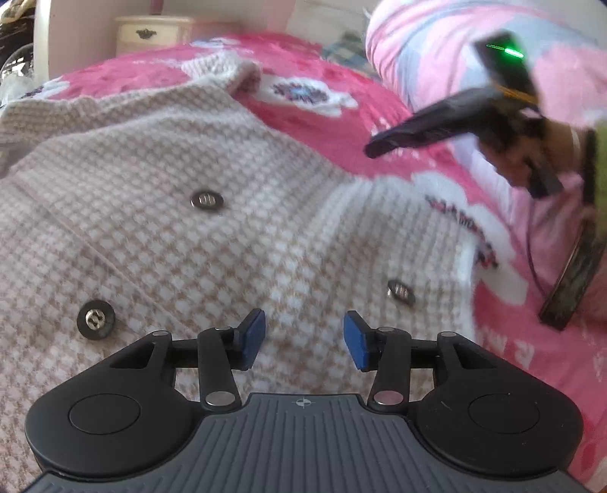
Prompt: From the pink flowered blanket located at [342, 129], how far is the checked cardigan located at [213, 235]? [centimetres] Answer in JSON.
Response: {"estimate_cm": 31.4}

Prompt: From pixel [268, 138], how far is pixel [301, 386]? [centimetres] Answer in JSON.
Response: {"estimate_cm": 24.8}

Prompt: From pixel [145, 280], how far is pixel [192, 373]? [centimetres] Answer in JSON.
Response: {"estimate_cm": 6.7}

Prompt: From pixel [332, 200], how far is pixel [273, 170]? [centimetres] Answer in JSON.
Response: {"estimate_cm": 6.3}

Prompt: Give me the range from the camera to the checked cardigan located at [213, 235]. [centimetres] Answer in JSON.
Response: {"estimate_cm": 19.3}

